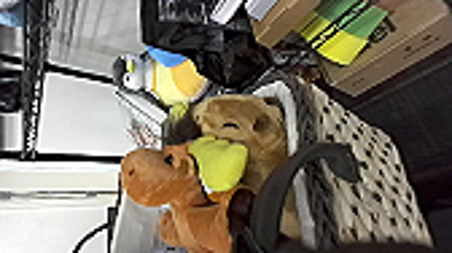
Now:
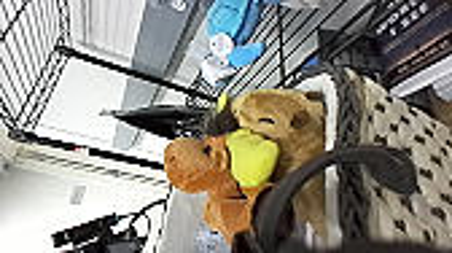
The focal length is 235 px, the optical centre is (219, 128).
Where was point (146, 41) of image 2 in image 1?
out of view
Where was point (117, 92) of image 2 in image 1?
out of view
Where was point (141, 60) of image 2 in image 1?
out of view
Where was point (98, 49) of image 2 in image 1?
out of view
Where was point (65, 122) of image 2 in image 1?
out of view
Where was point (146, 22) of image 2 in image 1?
out of view
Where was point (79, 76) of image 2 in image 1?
out of view
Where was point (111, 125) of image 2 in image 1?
out of view
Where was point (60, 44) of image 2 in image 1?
out of view
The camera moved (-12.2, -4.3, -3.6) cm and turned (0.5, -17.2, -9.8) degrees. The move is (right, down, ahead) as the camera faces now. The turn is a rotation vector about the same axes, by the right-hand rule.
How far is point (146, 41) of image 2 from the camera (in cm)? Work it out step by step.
In image 1: out of view, so can't triangulate
Depth ≈ 74.3 cm
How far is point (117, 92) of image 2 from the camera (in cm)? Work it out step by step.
In image 1: out of view, so can't triangulate
Depth ≈ 103.4 cm
